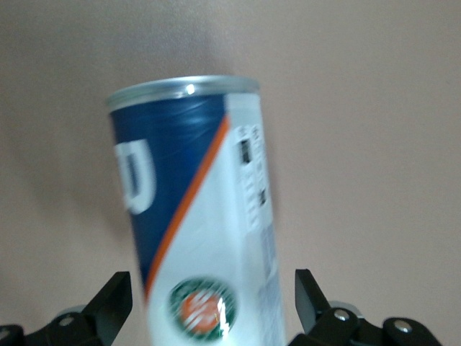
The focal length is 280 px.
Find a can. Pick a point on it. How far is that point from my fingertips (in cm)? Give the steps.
Where the fingertips would meet: pixel (213, 275), depth ≈ 16.4 cm
Can: pixel (191, 148), depth ≈ 11.2 cm
Ahead = object depth − fingertip depth = 11.2 − 16.4 = -5.2 cm
Right of the fingertips ≈ -0.6 cm
Down from the fingertips ≈ -7.0 cm
Straight-line distance = √(ahead² + right² + down²) = √((-5.2)² + (-0.6)² + (-7.0)²) = 8.7 cm
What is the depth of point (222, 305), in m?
0.118
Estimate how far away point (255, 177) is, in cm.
12.8
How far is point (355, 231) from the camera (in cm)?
20.2
